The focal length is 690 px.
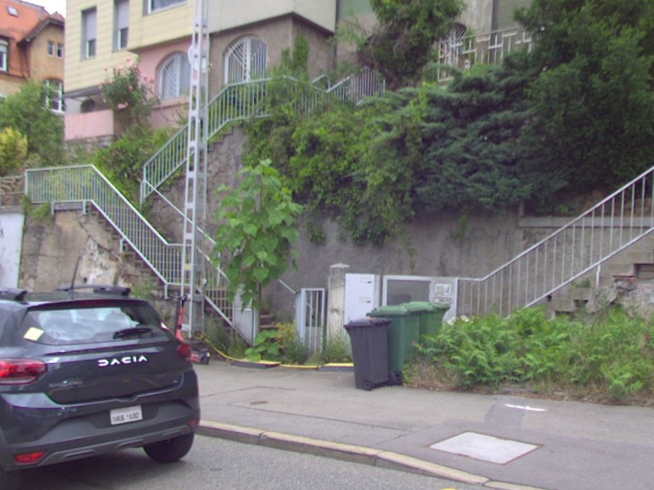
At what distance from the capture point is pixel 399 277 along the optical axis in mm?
13297

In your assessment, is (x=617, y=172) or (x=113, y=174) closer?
(x=617, y=172)

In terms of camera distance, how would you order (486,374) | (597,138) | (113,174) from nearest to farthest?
1. (486,374)
2. (597,138)
3. (113,174)

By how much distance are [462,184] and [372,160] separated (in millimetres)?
1577

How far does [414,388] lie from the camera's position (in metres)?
9.00

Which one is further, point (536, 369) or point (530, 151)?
point (530, 151)

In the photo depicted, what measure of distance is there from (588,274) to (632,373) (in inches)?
152

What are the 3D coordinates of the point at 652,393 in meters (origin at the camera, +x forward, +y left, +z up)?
(7.34, -3.60, -1.59)

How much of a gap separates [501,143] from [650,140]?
2.35m

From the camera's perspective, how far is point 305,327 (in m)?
12.5

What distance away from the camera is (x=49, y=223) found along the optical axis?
17.6 m

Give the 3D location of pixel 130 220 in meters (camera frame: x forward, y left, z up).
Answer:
(15.70, 4.39, 0.51)

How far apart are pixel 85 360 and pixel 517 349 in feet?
20.0

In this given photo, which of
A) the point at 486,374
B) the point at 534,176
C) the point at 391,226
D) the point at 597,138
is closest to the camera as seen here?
the point at 486,374

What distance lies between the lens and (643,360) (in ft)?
24.7

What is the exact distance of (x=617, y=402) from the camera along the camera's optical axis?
748 centimetres

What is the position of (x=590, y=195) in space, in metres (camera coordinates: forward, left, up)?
(11.59, -4.51, 0.82)

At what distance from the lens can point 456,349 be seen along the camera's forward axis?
29.4ft

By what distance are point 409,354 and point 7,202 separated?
15.2m

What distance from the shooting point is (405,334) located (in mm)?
9299

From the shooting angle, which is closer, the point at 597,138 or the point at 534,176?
the point at 597,138

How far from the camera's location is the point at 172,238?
1726 cm

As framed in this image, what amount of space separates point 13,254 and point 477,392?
46.5ft
